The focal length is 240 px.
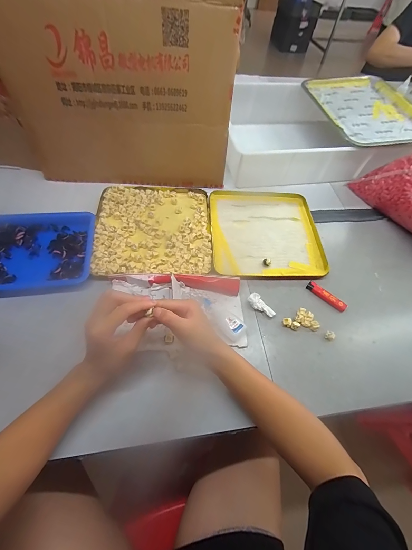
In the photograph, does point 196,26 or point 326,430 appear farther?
point 196,26

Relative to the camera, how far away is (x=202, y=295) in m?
0.45

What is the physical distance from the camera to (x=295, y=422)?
31.4cm

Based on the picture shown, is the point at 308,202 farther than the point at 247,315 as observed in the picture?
Yes

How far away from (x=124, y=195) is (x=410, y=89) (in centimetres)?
123.6

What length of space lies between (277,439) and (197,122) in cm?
58.6

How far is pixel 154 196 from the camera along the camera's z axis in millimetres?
552

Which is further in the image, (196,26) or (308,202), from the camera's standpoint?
(308,202)

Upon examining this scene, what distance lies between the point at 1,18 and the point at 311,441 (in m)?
0.74

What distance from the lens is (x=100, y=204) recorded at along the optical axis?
52.2 centimetres

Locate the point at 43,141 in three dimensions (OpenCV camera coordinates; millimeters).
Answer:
(-335, -275, 499)

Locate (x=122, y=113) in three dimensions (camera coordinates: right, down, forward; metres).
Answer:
(-0.167, -0.324, 0.487)

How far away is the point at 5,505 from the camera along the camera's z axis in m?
0.26

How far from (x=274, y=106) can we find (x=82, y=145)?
1.856ft

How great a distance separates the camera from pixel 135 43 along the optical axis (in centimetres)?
41.2

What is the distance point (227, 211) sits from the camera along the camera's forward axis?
21.92 inches

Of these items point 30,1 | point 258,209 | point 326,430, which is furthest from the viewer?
point 258,209

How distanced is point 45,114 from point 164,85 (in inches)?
9.30

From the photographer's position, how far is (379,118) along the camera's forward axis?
64.1cm

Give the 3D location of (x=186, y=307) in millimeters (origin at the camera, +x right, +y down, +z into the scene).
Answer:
(-27, 46, 335)

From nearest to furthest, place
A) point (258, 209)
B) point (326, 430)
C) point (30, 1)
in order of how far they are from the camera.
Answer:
point (326, 430), point (30, 1), point (258, 209)

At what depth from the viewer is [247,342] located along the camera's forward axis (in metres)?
0.41

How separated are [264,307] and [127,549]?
48.0 centimetres
